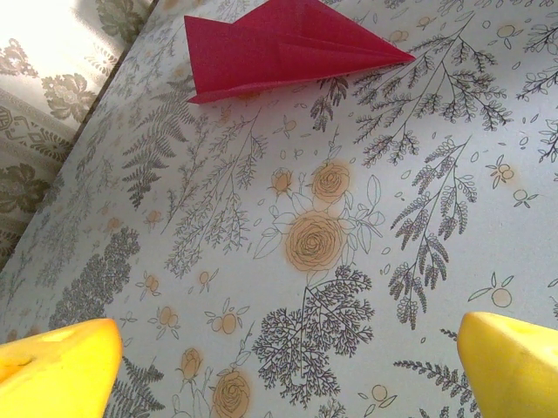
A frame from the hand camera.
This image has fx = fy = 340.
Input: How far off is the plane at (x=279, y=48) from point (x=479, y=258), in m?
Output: 0.206
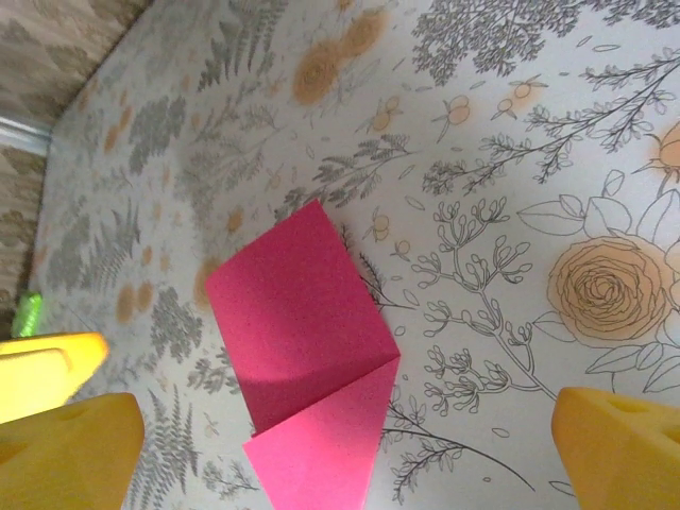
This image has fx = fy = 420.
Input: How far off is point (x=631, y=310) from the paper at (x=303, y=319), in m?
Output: 0.145
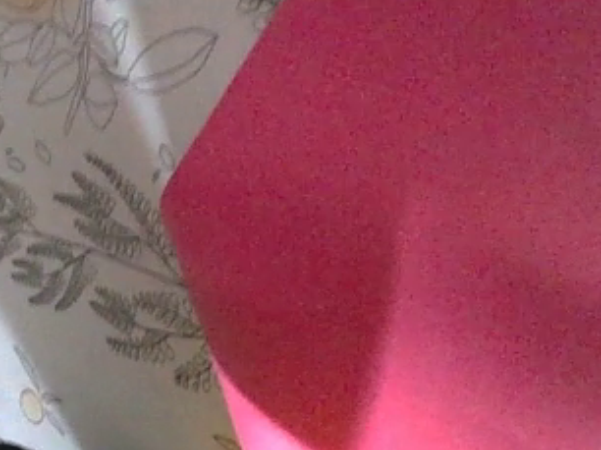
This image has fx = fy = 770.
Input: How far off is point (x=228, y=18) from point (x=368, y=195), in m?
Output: 0.036
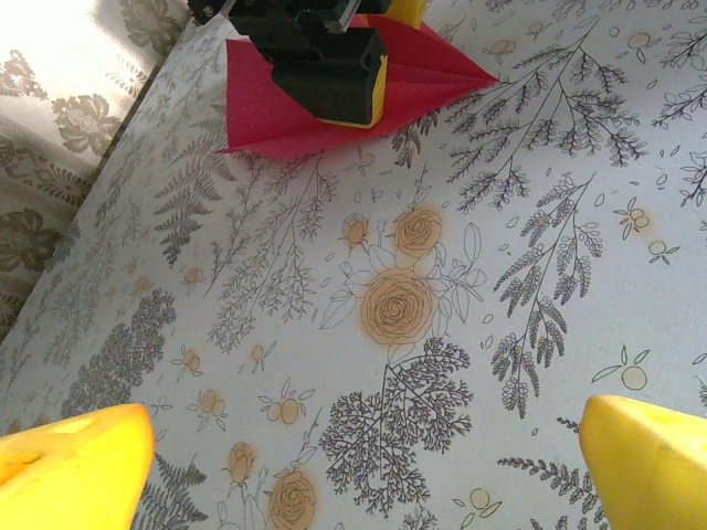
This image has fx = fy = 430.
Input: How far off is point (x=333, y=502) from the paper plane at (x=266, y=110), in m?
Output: 0.249
